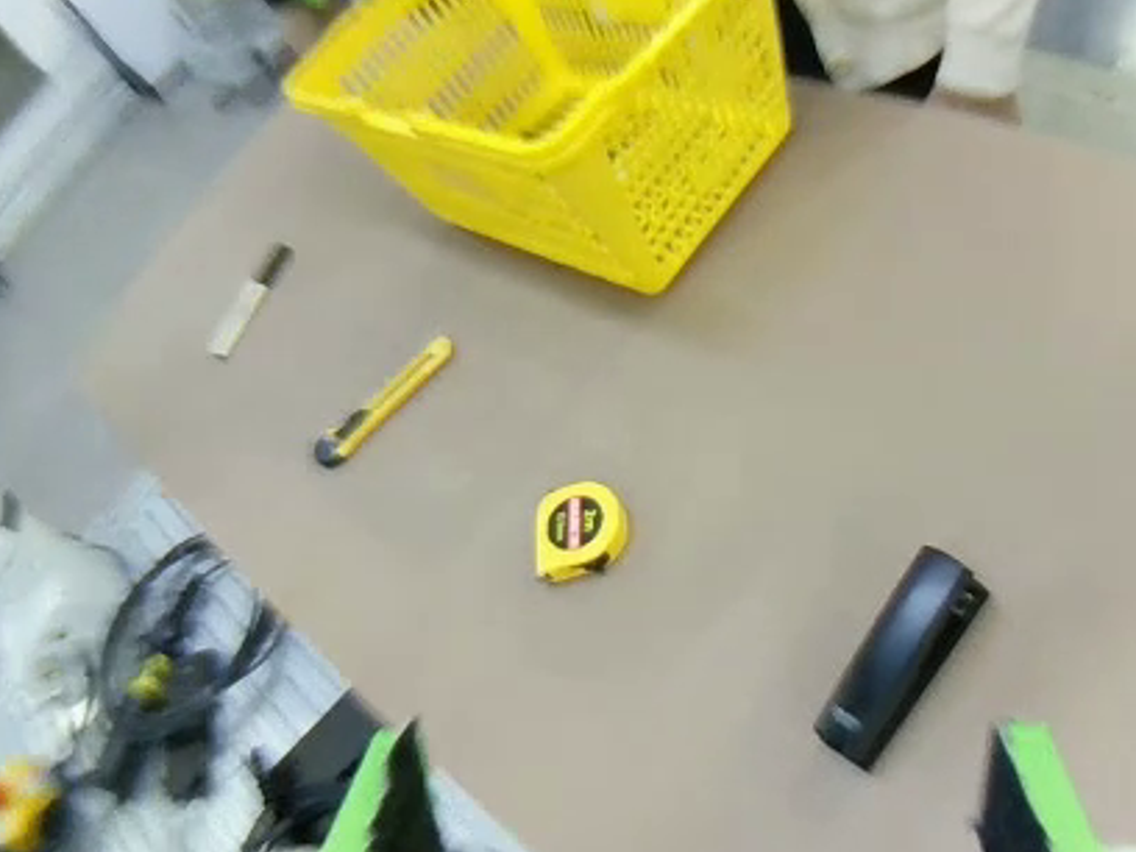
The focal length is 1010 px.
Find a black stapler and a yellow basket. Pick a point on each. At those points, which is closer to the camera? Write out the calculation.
Black stapler: pixel (939, 597), depth ≈ 49.1 cm
Yellow basket: pixel (563, 73), depth ≈ 90.8 cm
Compare the depths: 49.1 < 90.8
Closer to the camera: black stapler
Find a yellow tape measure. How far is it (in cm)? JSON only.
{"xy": [580, 522], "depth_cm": 63.3}
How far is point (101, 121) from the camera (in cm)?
379.7
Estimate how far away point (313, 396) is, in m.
0.830
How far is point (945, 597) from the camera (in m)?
0.490
